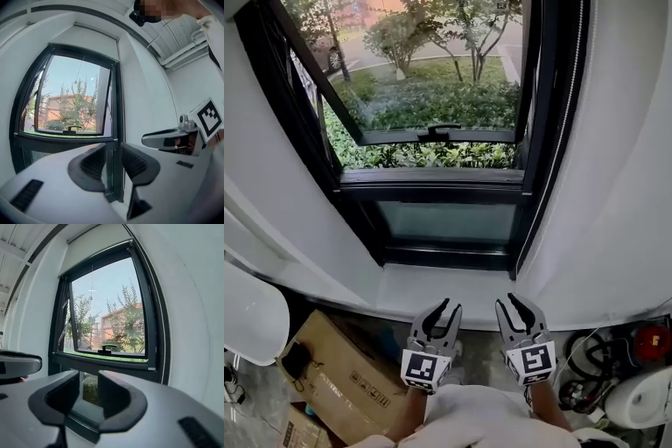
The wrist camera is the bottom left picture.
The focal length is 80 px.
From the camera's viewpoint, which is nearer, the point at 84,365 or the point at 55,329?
the point at 84,365

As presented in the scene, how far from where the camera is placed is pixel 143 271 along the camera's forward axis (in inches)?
15.55

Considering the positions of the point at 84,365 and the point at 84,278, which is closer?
the point at 84,365

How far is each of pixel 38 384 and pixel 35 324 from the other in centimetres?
63.2

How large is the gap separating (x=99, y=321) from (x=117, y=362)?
392 mm

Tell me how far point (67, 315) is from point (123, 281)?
584mm

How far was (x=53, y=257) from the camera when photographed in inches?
19.70

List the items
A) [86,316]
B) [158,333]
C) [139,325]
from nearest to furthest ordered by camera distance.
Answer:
[158,333]
[139,325]
[86,316]

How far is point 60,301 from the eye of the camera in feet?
2.031

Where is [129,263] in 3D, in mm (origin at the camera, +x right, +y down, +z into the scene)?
(170, -549, 536)

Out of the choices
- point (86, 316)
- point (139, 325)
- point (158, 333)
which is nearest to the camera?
point (158, 333)

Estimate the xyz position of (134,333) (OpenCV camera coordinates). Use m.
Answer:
(0.162, -0.019, 0.608)

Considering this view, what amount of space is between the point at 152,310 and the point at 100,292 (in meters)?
0.460

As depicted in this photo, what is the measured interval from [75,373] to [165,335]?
337 mm

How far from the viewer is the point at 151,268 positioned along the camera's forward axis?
1.137 feet

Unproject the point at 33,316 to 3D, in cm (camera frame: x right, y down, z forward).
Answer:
(-54.4, -13.4, 42.1)

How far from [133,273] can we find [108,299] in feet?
0.880

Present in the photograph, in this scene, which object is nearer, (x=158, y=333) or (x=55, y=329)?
(x=158, y=333)

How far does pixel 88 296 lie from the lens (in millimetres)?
686

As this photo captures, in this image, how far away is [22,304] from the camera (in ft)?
2.632

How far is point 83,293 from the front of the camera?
69.8cm

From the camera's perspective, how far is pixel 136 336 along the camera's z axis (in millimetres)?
608

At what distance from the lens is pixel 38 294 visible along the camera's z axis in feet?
1.421
